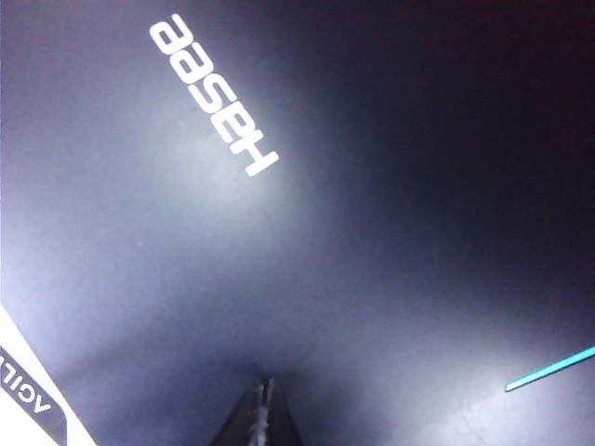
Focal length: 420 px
1. Is the spot at pixel 113,102 nearer the camera than the spot at pixel 257,400 is? Return a boolean.
false
2. Compute the depth of the spot at pixel 224,264 in camera coordinates. (Unit: inches) Digits only.
9.3
3. From where the camera is, is the spot at pixel 284,420 the more distant one compared to the spot at pixel 313,321? Return a boolean.
false
4. Give me the depth of the spot at pixel 223,36. (Unit: inches) Digits only.
9.7
5. The spot at pixel 224,264 from the spot at pixel 113,102, distance? (Unit: inches) Digits only.
4.5
